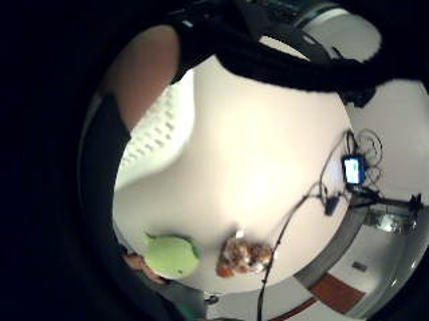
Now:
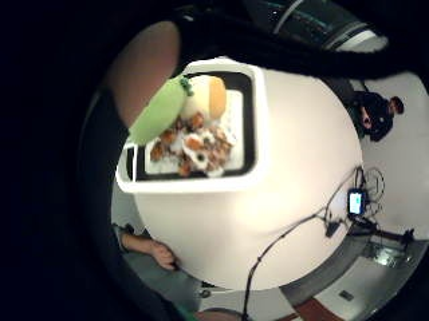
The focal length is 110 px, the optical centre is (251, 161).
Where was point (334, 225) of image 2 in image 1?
[333, 200]
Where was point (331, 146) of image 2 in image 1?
[312, 109]
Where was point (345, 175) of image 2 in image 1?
[334, 141]
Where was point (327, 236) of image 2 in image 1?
[327, 214]
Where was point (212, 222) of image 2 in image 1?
[177, 221]
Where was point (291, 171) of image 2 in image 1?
[262, 142]
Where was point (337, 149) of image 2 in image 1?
[319, 112]
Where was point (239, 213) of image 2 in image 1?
[203, 206]
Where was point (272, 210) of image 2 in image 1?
[246, 196]
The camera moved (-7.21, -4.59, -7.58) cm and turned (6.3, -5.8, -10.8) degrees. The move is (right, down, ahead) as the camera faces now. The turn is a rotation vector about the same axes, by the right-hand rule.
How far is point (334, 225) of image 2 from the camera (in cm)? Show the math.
Match in image 1: (333, 200)
Lens distortion: too large to triangulate
Depth by eye ≈ 35.2 cm
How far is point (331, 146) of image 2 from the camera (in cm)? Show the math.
Match in image 1: (312, 109)
Lens distortion: too large to triangulate
Depth by eye ≈ 42.4 cm
